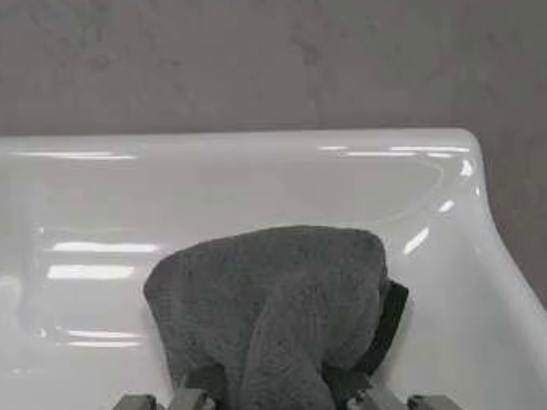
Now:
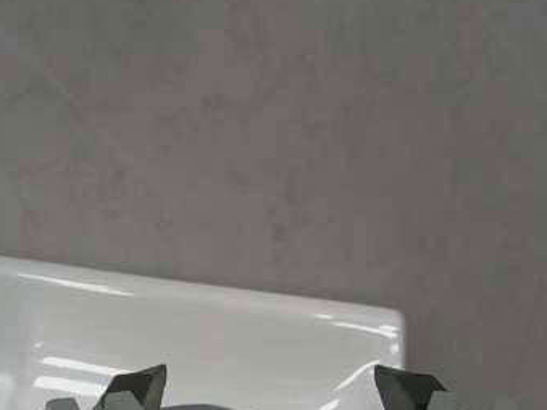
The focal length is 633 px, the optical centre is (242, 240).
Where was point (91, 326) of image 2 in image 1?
[101, 202]
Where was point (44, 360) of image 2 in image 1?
[52, 248]
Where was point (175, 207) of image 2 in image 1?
[178, 40]
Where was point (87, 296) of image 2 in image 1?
[91, 167]
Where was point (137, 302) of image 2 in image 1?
[152, 165]
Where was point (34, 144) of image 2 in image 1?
out of view
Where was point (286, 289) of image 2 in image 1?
[327, 124]
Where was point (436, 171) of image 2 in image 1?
out of view
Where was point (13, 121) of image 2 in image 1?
out of view
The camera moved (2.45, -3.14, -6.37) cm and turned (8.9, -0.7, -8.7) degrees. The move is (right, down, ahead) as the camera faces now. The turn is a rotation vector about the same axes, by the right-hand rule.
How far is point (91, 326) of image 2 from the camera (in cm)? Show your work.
Same point in image 1: (101, 202)
Lens distortion: small
Corrected for the turn = (101, 202) rotated by (-8.9, 0.7, 8.7) degrees = (109, 280)
Disparity in y = 280 - 326 = -46 px
Pixels from centre = 280 - 240 = 40 px
Depth = (focal length · move down - pixels from centre · move ahead) / disparity = (633 · (-3.14) - 40 · (-6.37)) / (-46) = (-1987.62 - (-254.8)) / (-46) = -1732.82 / (-46) = 37.7 cm
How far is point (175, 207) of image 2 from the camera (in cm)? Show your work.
Same point in image 1: (178, 40)
Lens distortion: small
Corrected for the turn = (178, 40) rotated by (-8.9, 0.7, 8.7) degrees = (211, 137)
Disparity in y = 137 - 207 = -70 px
Pixels from centre = 137 - 240 = -103 px
Depth = (focal length · move down - pixels from centre · move ahead) / disparity = (633 · (-3.14) - (-103) · (-6.37)) / (-70) = (-1987.62 - 656.11) / (-70) = -2643.73 / (-70) = 37.8 cm
